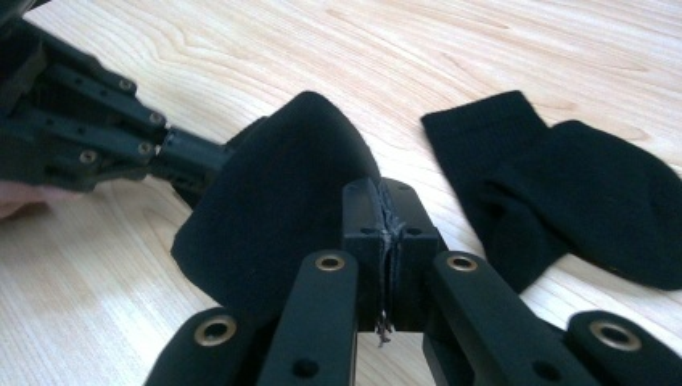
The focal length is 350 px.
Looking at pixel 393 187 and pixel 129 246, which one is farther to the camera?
pixel 129 246

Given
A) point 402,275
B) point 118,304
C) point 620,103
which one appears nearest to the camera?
point 402,275

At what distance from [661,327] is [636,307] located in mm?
11

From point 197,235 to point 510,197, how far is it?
145 mm

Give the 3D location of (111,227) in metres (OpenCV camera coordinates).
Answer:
(-0.135, 0.021, 0.205)

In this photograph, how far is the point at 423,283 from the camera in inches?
3.09

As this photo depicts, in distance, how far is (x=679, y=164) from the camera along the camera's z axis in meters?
0.20

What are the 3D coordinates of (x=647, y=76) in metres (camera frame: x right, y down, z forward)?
(0.209, -0.079, 0.236)

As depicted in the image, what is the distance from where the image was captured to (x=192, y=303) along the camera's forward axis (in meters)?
0.17

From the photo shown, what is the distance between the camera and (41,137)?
0.436 ft

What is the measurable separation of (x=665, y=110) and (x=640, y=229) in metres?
0.10

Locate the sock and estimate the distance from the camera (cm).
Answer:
(282, 209), 13.5 cm

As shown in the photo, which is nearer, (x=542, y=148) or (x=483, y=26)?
(x=542, y=148)

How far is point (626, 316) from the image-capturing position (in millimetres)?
155

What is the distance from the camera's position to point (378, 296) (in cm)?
8.2

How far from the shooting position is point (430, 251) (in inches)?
3.04

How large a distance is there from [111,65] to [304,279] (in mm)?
321

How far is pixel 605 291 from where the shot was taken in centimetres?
16.2
